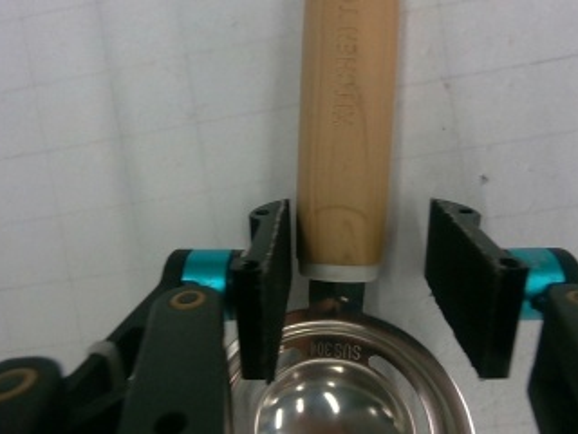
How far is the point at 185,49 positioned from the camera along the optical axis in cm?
11.2

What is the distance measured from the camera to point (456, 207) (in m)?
0.083

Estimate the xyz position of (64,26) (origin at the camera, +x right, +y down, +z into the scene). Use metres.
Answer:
(-0.065, -0.055, 0.119)

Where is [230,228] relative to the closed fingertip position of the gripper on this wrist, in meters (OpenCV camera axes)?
(-0.034, -0.003, 0.001)

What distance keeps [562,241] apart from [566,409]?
56 mm

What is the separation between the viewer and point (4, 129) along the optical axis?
0.406 feet

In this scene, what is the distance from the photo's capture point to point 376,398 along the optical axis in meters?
0.086

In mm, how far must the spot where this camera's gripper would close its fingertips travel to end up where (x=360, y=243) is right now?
17

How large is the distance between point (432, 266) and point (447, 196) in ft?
0.078

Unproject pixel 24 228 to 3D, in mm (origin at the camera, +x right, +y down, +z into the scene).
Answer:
(-79, 4, 124)

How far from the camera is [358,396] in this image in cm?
8.6

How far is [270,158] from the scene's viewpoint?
0.109 m

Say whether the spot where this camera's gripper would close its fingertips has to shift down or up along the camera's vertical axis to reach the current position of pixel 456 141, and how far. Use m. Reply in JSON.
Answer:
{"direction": "up", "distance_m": 0.026}

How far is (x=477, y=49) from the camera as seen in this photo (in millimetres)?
98

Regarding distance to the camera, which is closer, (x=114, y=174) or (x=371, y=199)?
(x=371, y=199)

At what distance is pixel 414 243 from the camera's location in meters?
0.105

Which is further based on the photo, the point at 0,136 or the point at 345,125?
the point at 0,136

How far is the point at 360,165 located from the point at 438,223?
2.2cm

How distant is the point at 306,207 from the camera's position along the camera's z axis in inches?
3.59

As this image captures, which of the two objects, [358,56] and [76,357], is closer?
[358,56]

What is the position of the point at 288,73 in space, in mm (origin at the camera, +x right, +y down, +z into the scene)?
(0, -39, 107)

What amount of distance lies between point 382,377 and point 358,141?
5.4 cm

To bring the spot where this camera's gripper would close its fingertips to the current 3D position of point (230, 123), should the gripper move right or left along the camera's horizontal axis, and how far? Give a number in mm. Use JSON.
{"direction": "left", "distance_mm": 34}

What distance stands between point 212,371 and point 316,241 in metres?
0.048
